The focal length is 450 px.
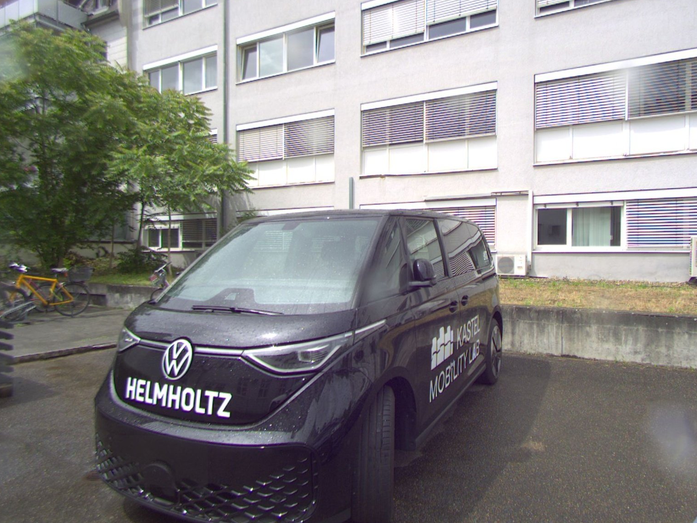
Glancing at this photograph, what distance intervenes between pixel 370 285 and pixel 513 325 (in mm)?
4647

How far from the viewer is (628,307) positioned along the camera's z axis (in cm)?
621

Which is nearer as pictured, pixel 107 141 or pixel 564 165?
pixel 564 165

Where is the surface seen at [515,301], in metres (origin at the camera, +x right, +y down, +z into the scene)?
(2.63, 0.62, 6.99)

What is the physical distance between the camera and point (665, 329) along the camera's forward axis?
5742 millimetres

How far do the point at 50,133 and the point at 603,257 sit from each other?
584 inches

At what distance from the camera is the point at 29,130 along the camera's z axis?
12338 mm

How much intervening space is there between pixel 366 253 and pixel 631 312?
190 inches

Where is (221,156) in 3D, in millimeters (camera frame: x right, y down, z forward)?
(-4118, -3325, 15127)

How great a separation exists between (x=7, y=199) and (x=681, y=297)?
16.1m

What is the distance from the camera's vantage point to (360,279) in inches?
108

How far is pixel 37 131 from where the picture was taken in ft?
41.9

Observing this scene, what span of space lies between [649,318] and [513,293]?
2375mm

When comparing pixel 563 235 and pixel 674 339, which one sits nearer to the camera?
pixel 674 339

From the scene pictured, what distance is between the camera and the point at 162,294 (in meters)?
3.39

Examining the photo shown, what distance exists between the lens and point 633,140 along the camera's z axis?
10613 mm

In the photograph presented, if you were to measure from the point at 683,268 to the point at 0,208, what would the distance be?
719 inches

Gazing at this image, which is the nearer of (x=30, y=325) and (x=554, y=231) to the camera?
(x=30, y=325)

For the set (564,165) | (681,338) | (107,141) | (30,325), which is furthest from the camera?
(107,141)

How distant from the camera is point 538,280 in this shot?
10.5 m

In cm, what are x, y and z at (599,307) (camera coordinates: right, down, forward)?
(359, 63, 627)

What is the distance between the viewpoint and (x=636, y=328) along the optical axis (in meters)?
5.91

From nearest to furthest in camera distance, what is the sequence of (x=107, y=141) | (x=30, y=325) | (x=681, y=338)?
(x=681, y=338) → (x=30, y=325) → (x=107, y=141)
